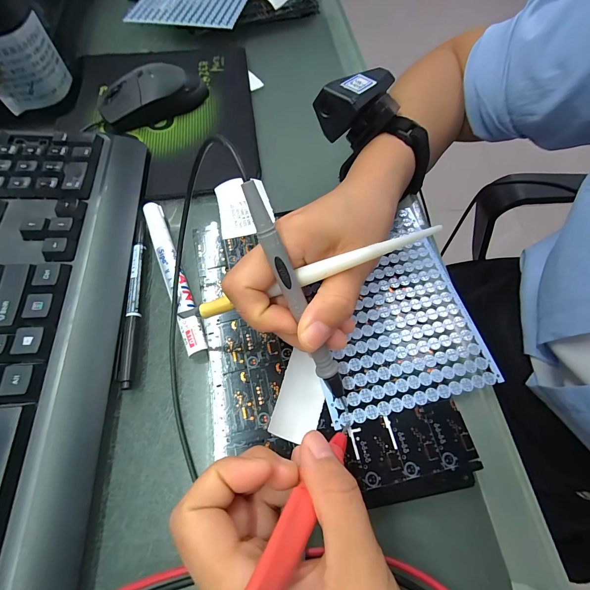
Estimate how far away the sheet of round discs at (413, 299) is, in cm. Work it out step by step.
Opposite edges: (407, 199), (492, 385)
Actual span parallel to the image plane ≈ 15.3 cm
Span in the image = √((492 - 407)² + (385 - 199)²) = 205 px
Focal length ≈ 310 px
Distance from the camera = focal length × actual span / span in the image = 310 × 15.3 / 205 = 23.1 cm
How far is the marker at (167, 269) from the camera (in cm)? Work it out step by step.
Opposite edges: (150, 202), (198, 352)
Actual span parallel to the image plane ≈ 12.4 cm
Span in the image = √((198 - 150)² + (352 - 202)²) = 157 px
Distance from the camera = focal length × actual span / span in the image = 310 × 12.4 / 157 = 24.5 cm
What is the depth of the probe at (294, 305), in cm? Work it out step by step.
Opposite edges: (243, 182), (344, 406)
Actual span parallel to the image plane ≈ 13.0 cm
Span in the image = √((344 - 243)² + (406 - 182)²) = 246 px
Distance from the camera = focal length × actual span / span in the image = 310 × 13.0 / 246 = 16.4 cm
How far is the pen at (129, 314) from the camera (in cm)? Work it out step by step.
Opposite edges: (142, 219), (123, 389)
Actual span parallel to the image plane ≈ 13.2 cm
Span in the image = √((142 - 123)² + (389 - 219)²) = 171 px
Distance from the camera = focal length × actual span / span in the image = 310 × 13.2 / 171 = 23.9 cm
